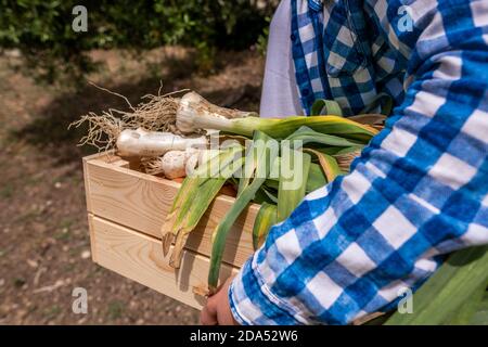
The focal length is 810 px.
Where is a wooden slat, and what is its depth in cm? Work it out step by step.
Position in the image: (155, 205)
Edge pixels: (86, 177), (251, 244)
Apparent size = sqrt((251 - 86)^2 + (244 - 177)^2) = 178 px
Real size ≈ 28.0 cm
Depth = focal length * real size / apparent size = 810 * 28.0 / 178 = 127.4 cm
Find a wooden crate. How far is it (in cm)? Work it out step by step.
Position in the image: (140, 229)
Edge pixels: (86, 190), (233, 272)
Apparent size = sqrt((233 - 86)^2 + (272 - 190)^2) = 168 px
Real size ≈ 27.0 cm
Depth = focal length * real size / apparent size = 810 * 27.0 / 168 = 130.2 cm
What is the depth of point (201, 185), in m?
1.199
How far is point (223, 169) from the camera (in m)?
1.216
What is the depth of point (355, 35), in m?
1.157
